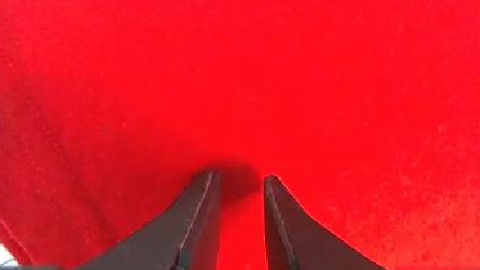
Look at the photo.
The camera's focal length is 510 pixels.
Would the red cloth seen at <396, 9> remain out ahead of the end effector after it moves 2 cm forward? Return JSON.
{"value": true}

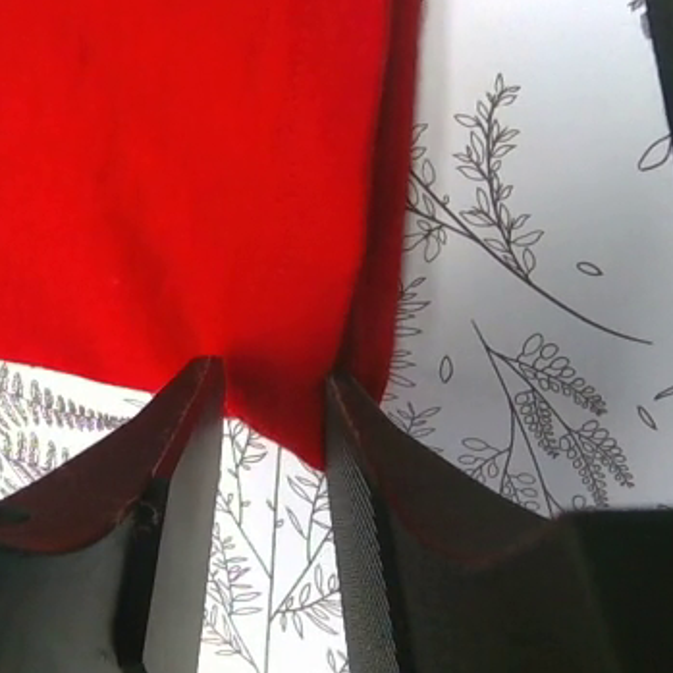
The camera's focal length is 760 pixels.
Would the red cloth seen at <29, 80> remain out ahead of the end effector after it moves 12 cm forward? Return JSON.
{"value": false}

